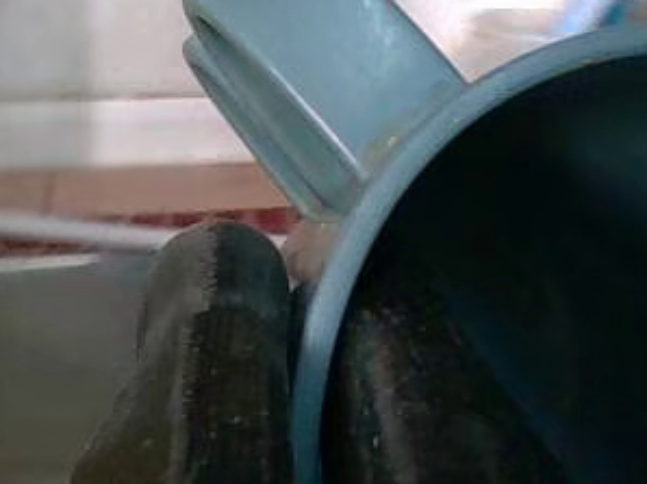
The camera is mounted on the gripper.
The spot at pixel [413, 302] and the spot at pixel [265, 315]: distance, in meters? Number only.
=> 0.012
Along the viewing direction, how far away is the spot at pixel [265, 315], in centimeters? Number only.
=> 7.4
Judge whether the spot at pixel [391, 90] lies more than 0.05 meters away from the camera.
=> Yes.
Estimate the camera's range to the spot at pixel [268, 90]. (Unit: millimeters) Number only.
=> 97
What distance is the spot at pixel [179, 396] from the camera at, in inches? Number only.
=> 2.5
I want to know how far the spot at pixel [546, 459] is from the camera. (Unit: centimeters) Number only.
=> 6.6
